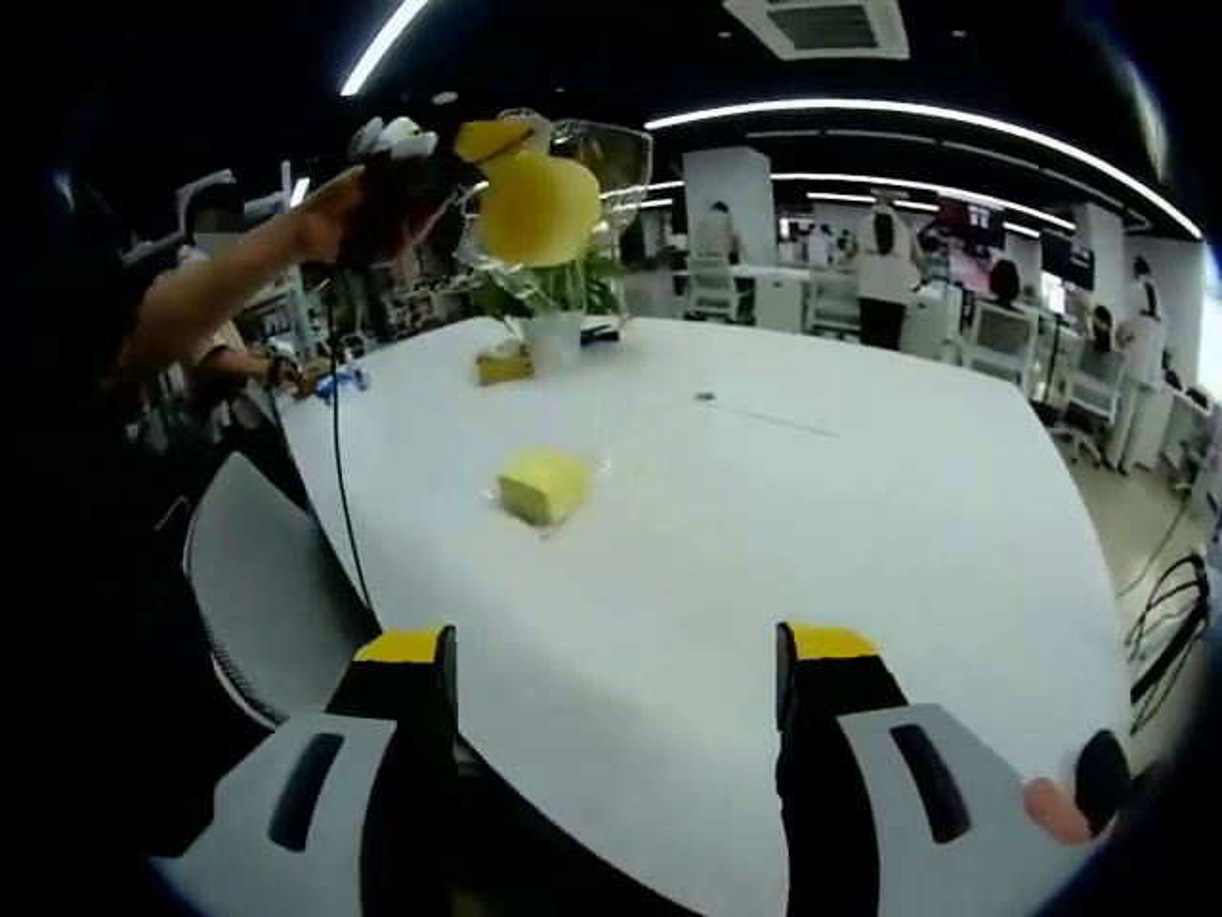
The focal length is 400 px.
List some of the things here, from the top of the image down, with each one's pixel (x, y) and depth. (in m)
- white office chair: [713, 293]; 3.209 m
- white office chair: [833, 310]; 2.702 m
- white plant pot: [552, 341]; 0.907 m
- yellow box: [508, 362]; 0.872 m
- yellow sponge block: [541, 486]; 0.416 m

